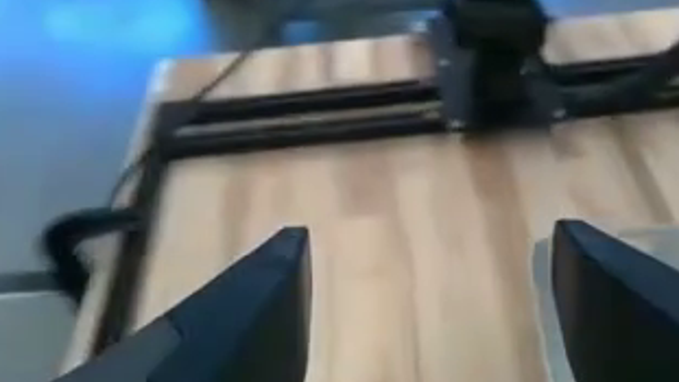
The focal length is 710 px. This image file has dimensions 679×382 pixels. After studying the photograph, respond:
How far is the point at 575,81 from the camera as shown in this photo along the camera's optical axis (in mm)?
768

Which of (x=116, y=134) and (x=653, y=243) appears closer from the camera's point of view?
(x=653, y=243)

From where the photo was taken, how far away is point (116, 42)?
8.437ft

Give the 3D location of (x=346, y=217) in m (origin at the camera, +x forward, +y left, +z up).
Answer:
(0.688, -0.007, -0.024)

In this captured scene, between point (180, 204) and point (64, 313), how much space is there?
3.768 feet

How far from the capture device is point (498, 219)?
26.05 inches

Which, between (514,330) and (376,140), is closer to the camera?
(514,330)

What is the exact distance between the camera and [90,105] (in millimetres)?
2315

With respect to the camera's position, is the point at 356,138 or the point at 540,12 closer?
the point at 540,12

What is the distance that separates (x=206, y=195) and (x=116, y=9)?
2259 millimetres

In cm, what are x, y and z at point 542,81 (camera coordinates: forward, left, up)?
(74.2, -21.7, 11.7)

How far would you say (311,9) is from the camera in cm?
235.7

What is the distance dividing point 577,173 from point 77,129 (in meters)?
1.88

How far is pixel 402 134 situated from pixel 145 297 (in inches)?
12.10

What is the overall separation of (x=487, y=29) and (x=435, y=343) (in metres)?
0.29

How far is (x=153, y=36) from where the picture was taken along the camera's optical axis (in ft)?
8.45

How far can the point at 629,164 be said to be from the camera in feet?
2.26

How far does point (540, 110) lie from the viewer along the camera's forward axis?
72.3 centimetres

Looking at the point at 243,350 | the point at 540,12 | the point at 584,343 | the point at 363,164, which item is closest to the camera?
the point at 243,350

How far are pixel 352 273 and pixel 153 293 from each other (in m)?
0.18

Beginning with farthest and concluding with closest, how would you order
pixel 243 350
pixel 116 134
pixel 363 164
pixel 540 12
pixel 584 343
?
1. pixel 116 134
2. pixel 363 164
3. pixel 540 12
4. pixel 584 343
5. pixel 243 350

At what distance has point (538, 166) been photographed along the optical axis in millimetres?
701

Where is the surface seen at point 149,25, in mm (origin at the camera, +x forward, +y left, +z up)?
(2630, 710, 624)
